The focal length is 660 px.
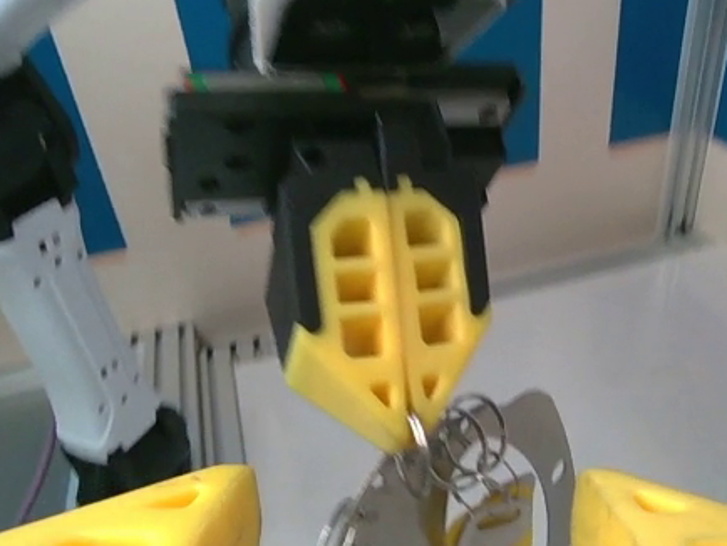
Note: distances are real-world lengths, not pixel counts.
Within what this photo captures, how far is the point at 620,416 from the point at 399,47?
612 mm

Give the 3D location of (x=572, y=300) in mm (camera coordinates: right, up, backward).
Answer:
(267, -35, -827)

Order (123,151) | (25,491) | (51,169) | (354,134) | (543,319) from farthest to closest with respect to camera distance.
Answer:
1. (543,319)
2. (123,151)
3. (25,491)
4. (51,169)
5. (354,134)

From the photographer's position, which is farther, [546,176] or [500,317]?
[546,176]

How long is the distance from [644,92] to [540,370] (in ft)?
1.38

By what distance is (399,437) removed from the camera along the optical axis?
0.513ft

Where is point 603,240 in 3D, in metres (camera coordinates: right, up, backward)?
(0.368, 0.050, -0.984)

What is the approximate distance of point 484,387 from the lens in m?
0.72

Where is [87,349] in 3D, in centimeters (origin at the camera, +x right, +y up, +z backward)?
(-18.8, -5.2, -46.2)

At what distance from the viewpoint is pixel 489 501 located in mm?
179

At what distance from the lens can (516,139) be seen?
2.798 feet

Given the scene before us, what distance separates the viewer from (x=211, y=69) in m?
0.70

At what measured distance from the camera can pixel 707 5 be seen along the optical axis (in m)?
0.80

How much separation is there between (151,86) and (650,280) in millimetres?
651

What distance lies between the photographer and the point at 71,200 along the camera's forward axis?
0.44m

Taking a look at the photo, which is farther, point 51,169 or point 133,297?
point 133,297

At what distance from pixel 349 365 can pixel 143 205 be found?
2.200 feet

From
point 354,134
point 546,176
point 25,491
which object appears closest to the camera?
point 354,134

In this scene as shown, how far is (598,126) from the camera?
874 millimetres

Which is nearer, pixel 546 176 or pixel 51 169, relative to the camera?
pixel 51 169

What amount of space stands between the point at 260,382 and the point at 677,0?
70.0 centimetres

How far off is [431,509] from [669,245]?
0.89 m

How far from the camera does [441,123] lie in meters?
0.17
